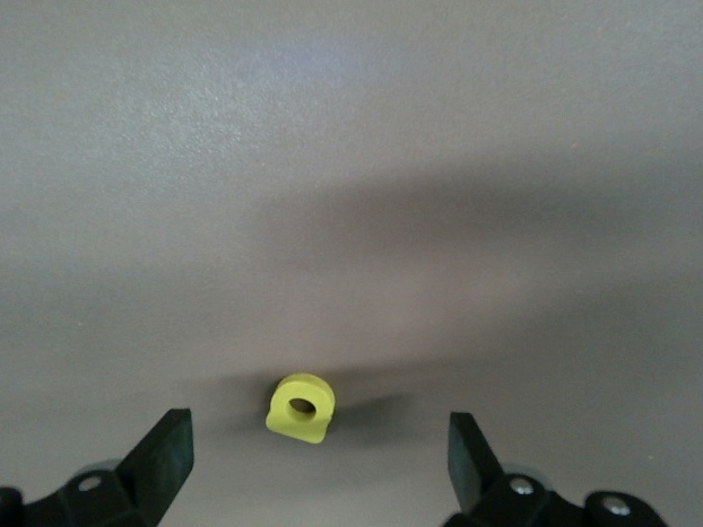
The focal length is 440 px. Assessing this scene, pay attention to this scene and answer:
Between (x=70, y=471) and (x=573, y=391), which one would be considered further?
(x=70, y=471)

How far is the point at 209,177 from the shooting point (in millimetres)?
160

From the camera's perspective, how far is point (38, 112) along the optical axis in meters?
0.16

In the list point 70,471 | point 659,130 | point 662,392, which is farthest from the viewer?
point 70,471

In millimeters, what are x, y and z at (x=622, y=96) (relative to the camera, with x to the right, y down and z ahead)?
(91, -57, 146)

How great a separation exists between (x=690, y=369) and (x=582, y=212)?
0.08m

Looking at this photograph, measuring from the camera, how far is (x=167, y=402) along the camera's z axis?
182mm

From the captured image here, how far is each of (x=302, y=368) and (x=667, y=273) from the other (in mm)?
141

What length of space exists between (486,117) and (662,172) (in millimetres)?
64

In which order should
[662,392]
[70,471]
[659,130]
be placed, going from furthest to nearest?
1. [70,471]
2. [662,392]
3. [659,130]

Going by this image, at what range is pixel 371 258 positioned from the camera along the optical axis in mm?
163

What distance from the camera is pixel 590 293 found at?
6.33 inches

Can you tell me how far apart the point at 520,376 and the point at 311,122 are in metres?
0.12

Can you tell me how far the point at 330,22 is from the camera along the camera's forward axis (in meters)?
0.15

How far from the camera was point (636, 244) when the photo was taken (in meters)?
0.16

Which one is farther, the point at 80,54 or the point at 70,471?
the point at 70,471

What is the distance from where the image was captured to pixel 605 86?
145 millimetres

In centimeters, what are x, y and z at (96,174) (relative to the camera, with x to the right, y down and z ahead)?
(-9.6, -3.4, 16.3)

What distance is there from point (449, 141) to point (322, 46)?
54mm

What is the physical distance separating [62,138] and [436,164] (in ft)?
0.45

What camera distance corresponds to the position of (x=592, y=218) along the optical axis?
15.5cm

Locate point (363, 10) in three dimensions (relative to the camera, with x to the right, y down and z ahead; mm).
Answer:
(4, -85, 145)
